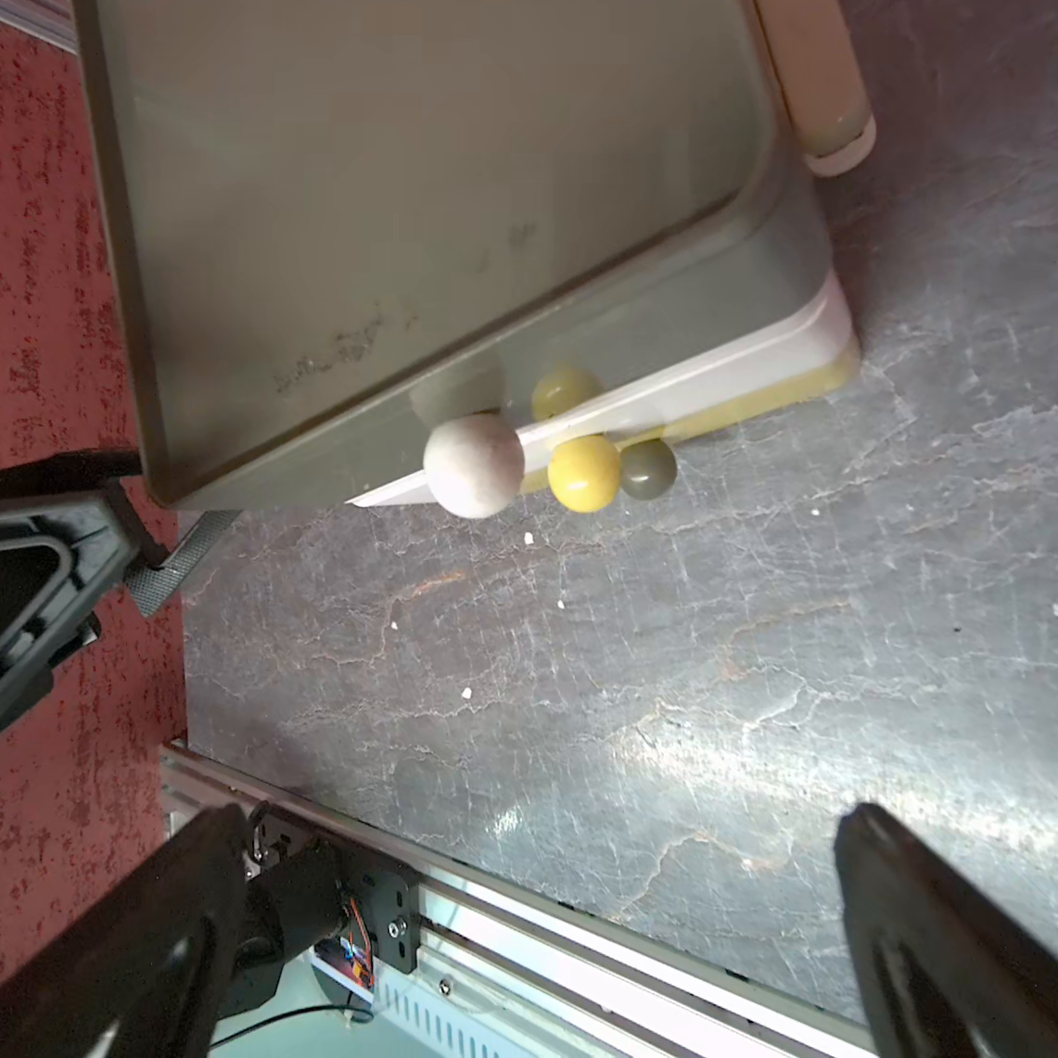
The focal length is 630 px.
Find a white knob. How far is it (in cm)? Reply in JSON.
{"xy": [476, 449], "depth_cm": 16.3}
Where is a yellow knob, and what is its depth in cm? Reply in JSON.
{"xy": [586, 461], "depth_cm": 23.0}
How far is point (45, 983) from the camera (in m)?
0.064
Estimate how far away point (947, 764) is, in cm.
27.1
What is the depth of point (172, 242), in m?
0.196
